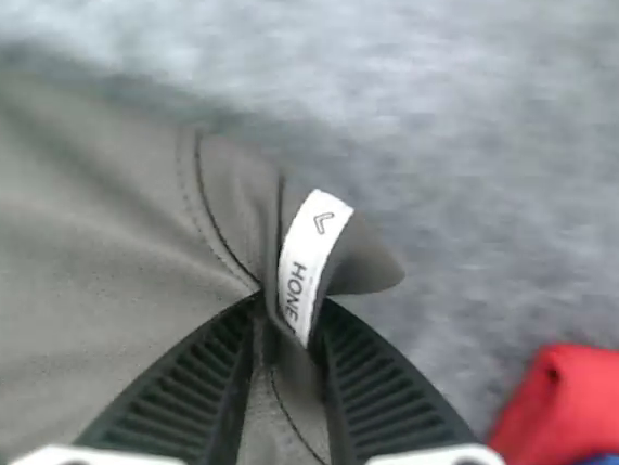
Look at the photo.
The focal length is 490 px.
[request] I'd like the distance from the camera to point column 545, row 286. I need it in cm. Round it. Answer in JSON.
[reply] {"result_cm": 14}
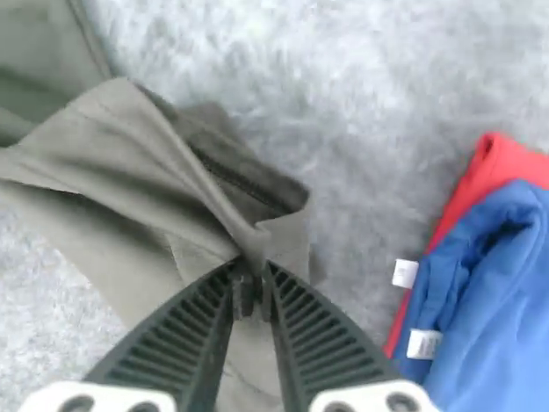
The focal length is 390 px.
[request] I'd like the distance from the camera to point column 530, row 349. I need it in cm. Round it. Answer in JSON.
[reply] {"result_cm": 20}
